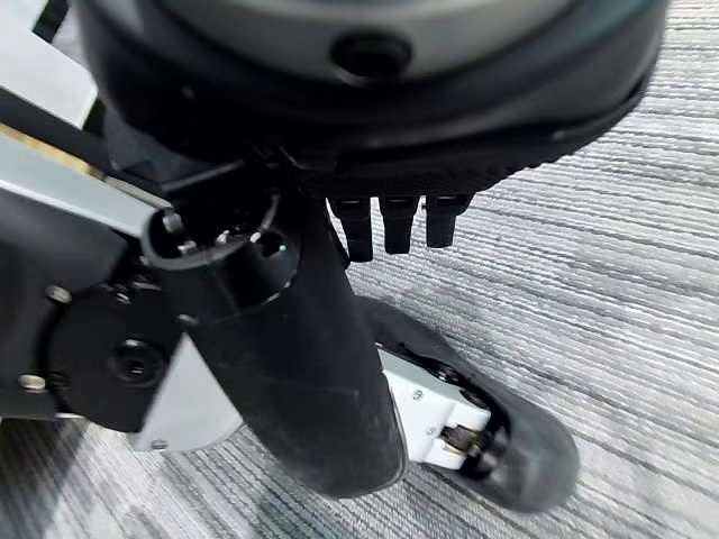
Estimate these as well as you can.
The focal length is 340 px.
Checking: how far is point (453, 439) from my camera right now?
19.4 cm

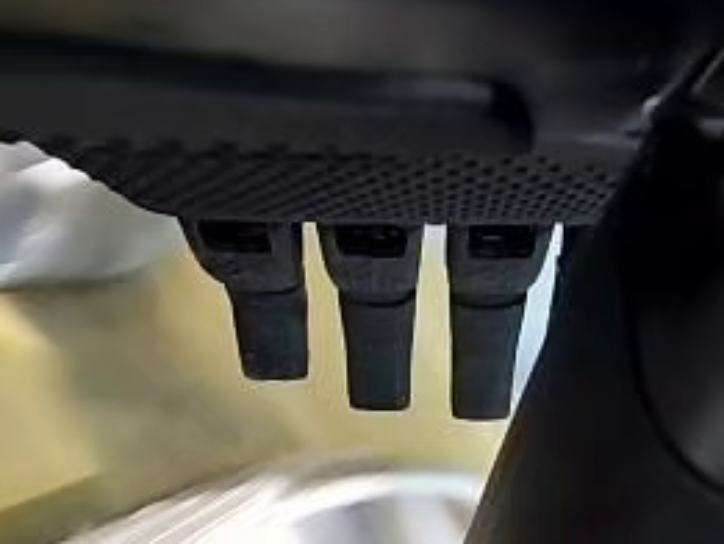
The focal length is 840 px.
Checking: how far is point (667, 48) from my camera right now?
5.1 cm

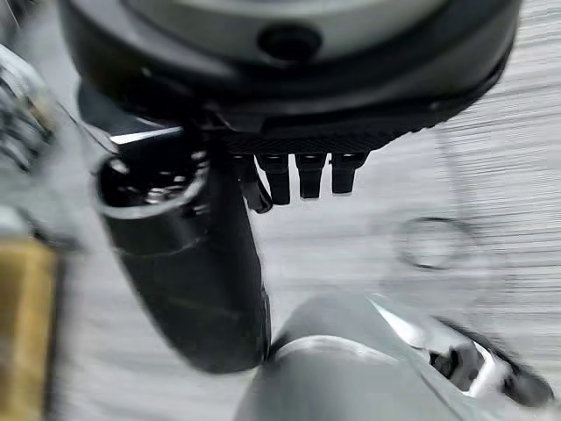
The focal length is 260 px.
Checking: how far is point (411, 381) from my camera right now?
11.0 cm

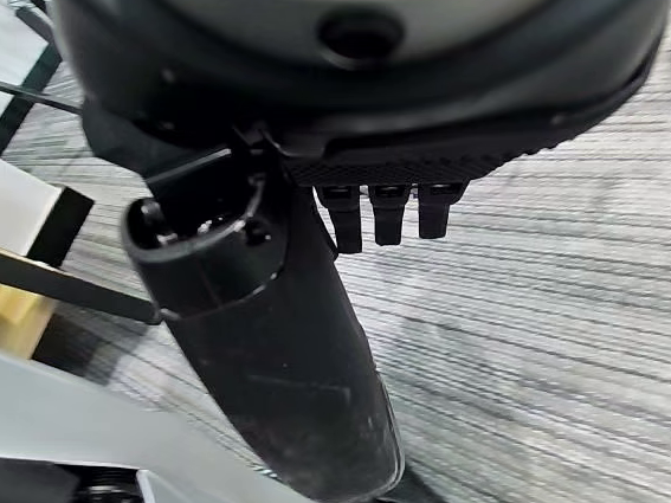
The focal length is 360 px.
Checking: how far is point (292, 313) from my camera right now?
7.1 cm

